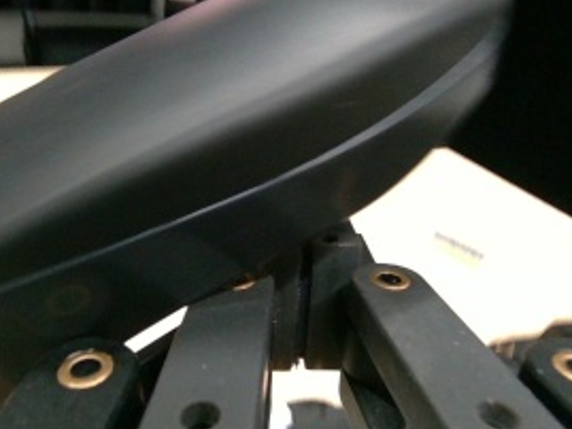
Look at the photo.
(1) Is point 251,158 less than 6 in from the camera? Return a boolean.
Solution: true
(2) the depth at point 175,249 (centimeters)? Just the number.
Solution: 6.3
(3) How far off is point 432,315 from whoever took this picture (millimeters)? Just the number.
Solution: 67
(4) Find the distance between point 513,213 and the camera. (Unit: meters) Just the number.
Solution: 0.364
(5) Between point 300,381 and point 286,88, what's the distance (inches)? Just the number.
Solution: 6.3
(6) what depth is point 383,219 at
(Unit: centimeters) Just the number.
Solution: 31.8
